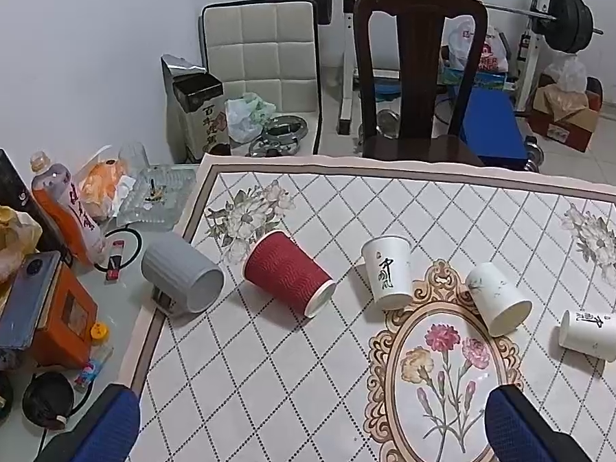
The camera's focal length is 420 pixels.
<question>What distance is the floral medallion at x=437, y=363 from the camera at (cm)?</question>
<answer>approximately 53.7 cm</answer>
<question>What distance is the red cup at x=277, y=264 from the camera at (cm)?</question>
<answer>approximately 56.1 cm</answer>
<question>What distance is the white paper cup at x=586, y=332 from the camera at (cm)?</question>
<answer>approximately 48.7 cm</answer>
